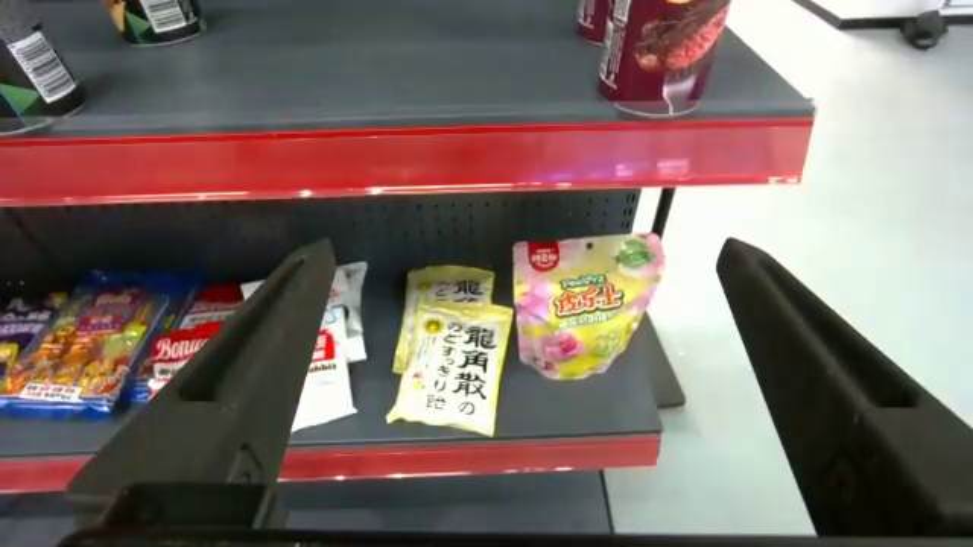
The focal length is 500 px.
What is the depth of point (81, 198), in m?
0.304
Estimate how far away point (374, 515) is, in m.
0.937
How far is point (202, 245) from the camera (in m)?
0.753
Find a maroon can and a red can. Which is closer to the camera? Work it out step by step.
Maroon can: pixel (663, 32), depth: about 27.2 cm
Red can: pixel (589, 25), depth: about 38.0 cm
Comparison: 27.2 < 38.0
Answer: maroon can
